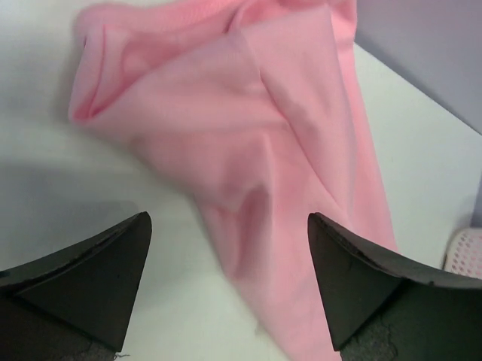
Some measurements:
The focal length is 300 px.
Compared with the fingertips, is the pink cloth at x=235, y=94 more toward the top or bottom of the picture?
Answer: The pink cloth at x=235, y=94 is closer to the top edge than the fingertips.
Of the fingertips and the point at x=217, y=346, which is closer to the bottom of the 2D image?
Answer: The point at x=217, y=346 is nearer the bottom of the 2D image than the fingertips.
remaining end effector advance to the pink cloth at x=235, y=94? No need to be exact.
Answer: 6 cm along the approach axis.
